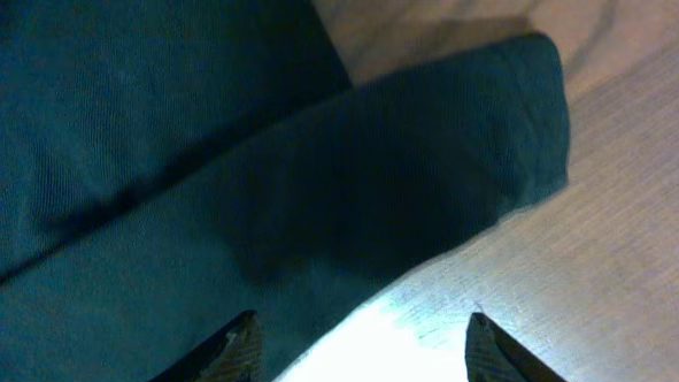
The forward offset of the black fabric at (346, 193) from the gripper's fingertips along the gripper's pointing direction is 5cm.
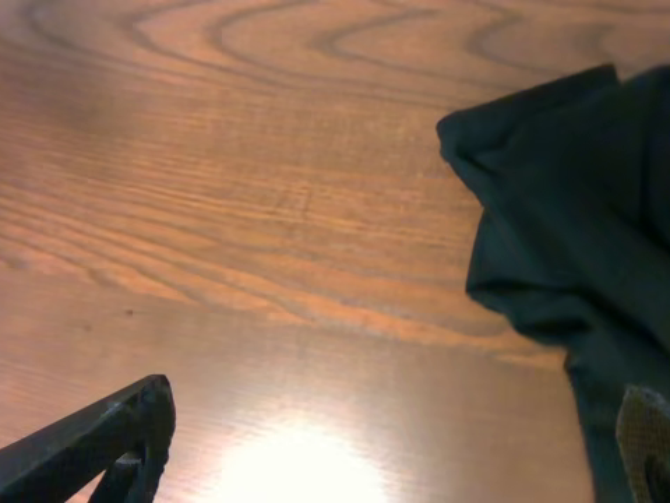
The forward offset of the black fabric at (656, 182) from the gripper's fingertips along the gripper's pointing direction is 24cm.
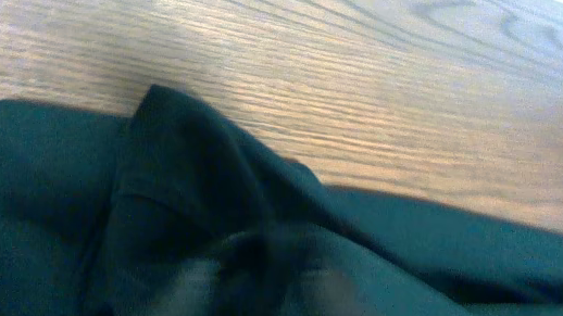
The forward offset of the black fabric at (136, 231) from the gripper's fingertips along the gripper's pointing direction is 7cm.
